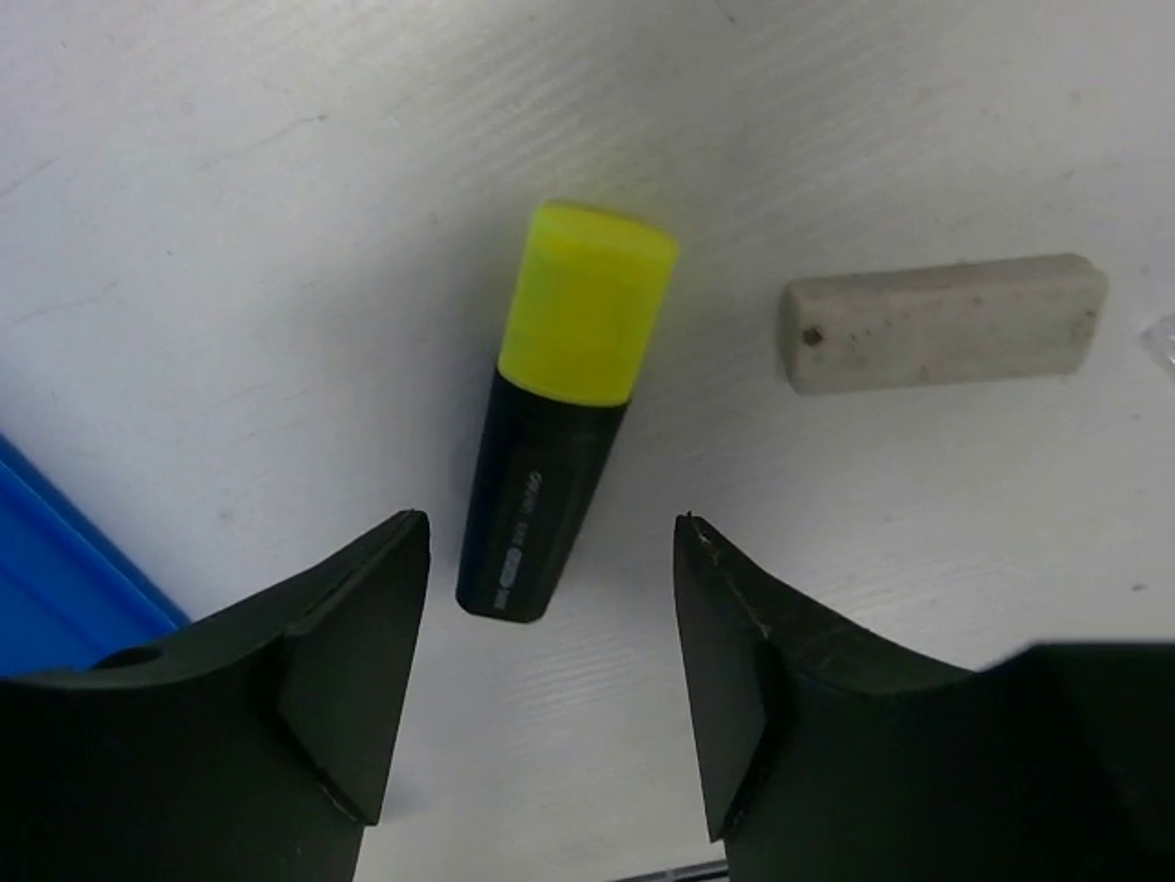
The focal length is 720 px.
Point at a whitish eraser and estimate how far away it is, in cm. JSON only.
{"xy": [946, 322], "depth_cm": 13.2}
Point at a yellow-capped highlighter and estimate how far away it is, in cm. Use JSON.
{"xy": [553, 443], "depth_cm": 14.5}
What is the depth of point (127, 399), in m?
0.160
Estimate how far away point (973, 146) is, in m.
0.123
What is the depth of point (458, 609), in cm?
19.9
